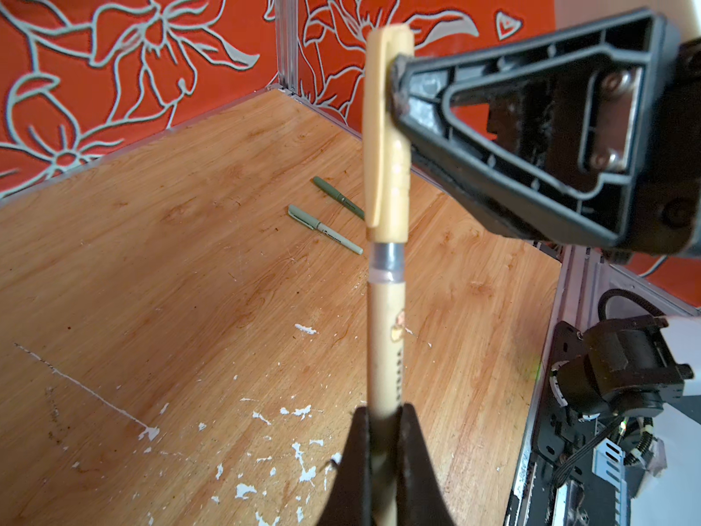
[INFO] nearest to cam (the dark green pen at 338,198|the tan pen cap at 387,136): the tan pen cap
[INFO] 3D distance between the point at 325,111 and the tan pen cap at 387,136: 75.1 cm
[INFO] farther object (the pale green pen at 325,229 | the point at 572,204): the pale green pen at 325,229
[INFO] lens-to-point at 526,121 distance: 10.6 cm
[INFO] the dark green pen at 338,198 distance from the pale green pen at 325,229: 7.3 cm
